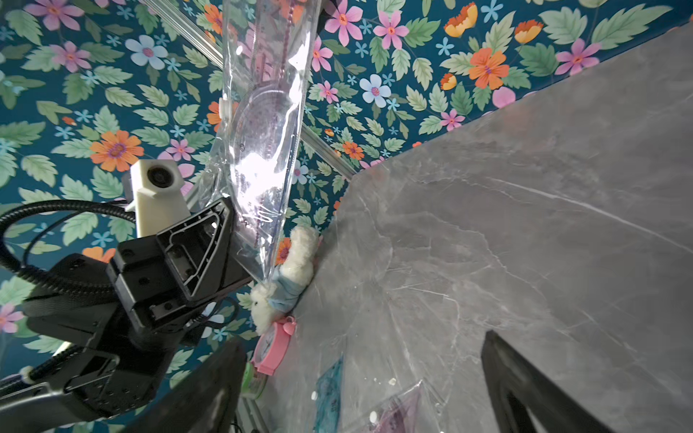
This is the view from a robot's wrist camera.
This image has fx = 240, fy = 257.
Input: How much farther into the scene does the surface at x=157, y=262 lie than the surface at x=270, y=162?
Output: Approximately 5.1 centimeters.
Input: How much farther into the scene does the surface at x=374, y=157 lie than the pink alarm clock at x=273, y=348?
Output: Approximately 24.9 centimeters.
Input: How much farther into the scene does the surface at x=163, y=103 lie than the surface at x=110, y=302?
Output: Approximately 46.6 centimeters.
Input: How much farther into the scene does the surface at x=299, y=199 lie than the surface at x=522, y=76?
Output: Approximately 43.3 centimeters.
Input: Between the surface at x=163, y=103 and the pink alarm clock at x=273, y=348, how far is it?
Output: Approximately 69.8 centimeters.
